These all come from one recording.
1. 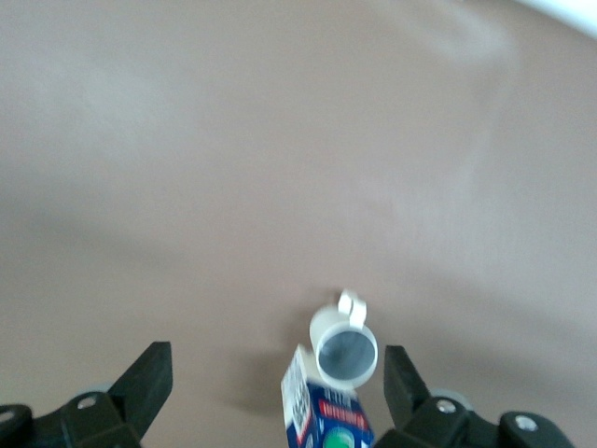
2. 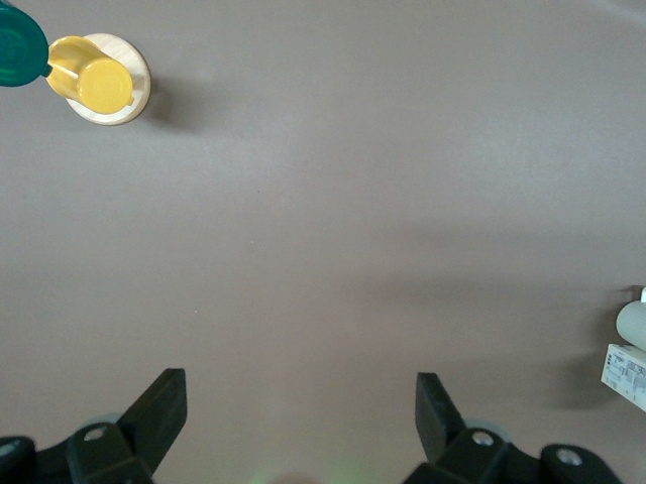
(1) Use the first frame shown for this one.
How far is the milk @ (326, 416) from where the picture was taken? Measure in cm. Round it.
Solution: That's 42 cm.
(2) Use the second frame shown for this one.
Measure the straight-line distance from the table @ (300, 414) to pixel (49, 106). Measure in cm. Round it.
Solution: They're about 65 cm apart.
